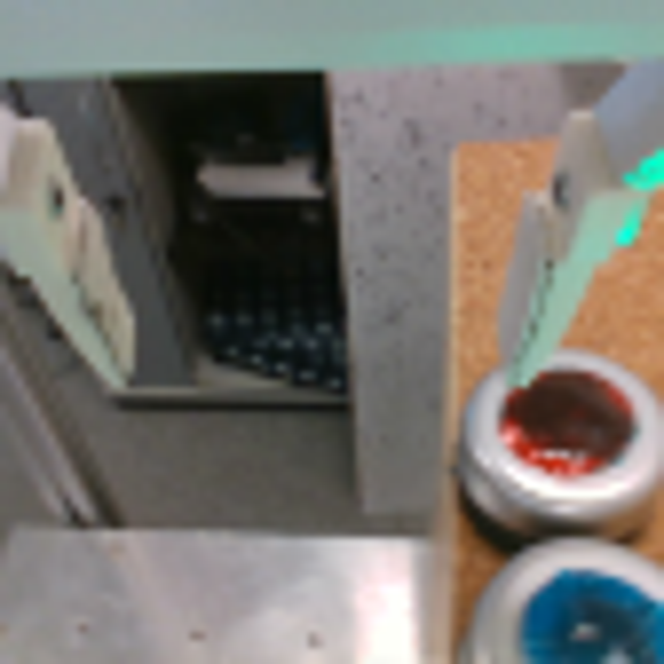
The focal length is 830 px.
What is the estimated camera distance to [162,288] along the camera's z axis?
1.634 m

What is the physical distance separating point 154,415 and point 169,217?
0.497 meters

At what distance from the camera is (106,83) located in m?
1.343

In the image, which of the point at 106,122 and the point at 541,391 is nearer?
the point at 541,391

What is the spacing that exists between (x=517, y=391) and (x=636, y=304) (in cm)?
10.3

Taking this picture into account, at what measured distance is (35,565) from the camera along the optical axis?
2.515 feet

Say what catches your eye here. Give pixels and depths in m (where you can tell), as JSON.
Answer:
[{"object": "wooden button box", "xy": [509, 241]}, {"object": "red button", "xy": [565, 430], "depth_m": 0.268}]

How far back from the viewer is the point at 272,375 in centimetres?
182.5

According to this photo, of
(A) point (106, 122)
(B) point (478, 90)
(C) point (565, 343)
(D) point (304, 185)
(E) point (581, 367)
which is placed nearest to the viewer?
(E) point (581, 367)

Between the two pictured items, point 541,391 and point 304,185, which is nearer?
point 541,391

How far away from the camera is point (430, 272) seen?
4.207 feet

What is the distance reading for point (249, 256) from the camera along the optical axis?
1.838 m

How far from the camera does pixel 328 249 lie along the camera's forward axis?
73.72 inches

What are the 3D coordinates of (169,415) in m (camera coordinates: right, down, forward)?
(-0.390, 0.188, 1.909)

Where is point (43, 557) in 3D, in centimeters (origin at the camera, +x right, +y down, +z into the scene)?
(-27.3, 20.6, 77.2)

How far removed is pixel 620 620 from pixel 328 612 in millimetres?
524

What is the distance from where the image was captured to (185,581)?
74.4 centimetres

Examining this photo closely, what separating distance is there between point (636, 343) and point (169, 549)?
543 millimetres
